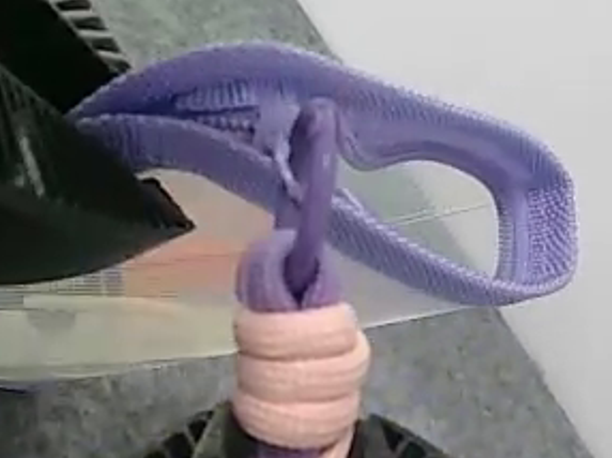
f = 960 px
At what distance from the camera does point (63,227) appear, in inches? 4.8 in
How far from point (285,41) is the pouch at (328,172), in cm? 41.8 cm
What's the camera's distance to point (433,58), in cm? 54.6 cm
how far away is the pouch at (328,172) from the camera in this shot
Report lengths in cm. 13.3 cm
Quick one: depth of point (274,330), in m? 0.118 m
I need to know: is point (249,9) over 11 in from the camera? Yes
